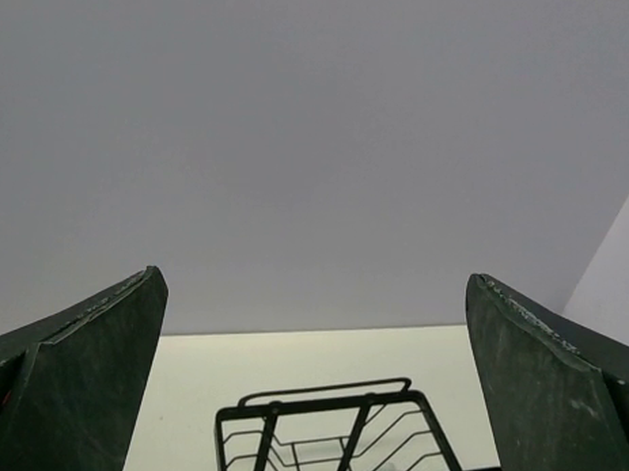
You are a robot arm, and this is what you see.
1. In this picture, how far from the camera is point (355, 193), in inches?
I'd say 30.7 inches.
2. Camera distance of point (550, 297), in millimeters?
The depth is 1035 millimeters.
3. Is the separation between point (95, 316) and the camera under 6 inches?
Yes.
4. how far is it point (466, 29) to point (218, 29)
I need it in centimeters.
approx 31.6 centimeters
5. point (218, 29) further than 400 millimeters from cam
Yes.
